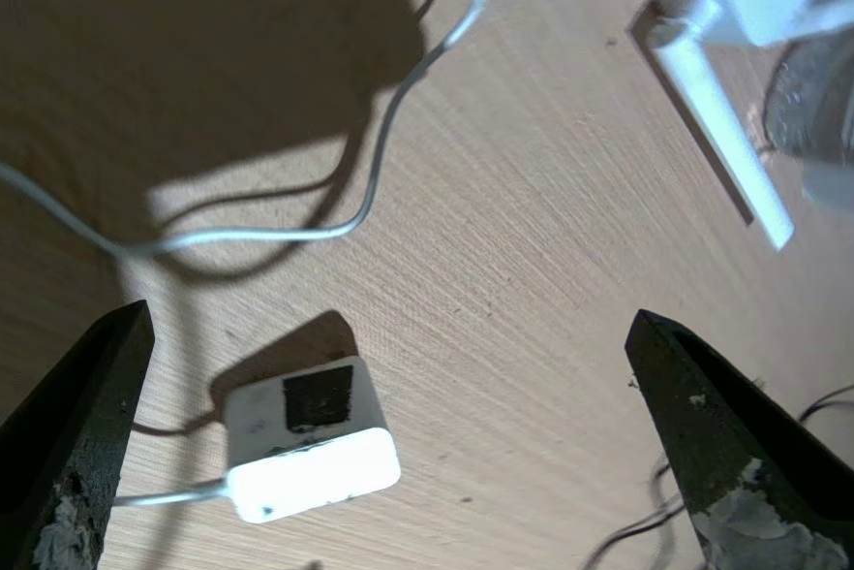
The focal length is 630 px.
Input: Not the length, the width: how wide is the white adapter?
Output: approx. 53 mm
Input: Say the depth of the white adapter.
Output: approx. 208 mm
